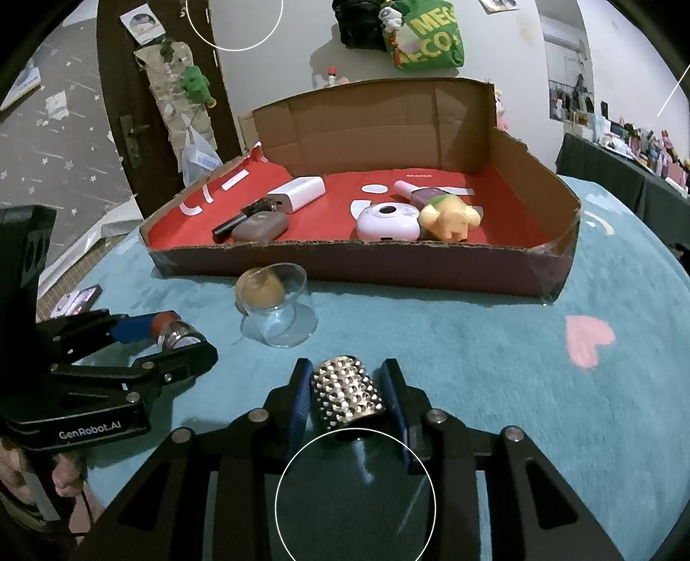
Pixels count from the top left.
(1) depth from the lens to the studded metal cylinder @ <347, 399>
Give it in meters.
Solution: roughly 0.092 meters
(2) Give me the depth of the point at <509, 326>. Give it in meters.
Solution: roughly 0.130 meters
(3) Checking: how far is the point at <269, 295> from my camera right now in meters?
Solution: roughly 0.166 meters
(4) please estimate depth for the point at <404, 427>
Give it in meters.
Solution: roughly 0.072 meters
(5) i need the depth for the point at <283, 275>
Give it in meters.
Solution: roughly 0.159 meters
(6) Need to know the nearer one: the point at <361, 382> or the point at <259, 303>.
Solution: the point at <361, 382>
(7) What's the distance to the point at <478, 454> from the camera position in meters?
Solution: roughly 0.061 meters
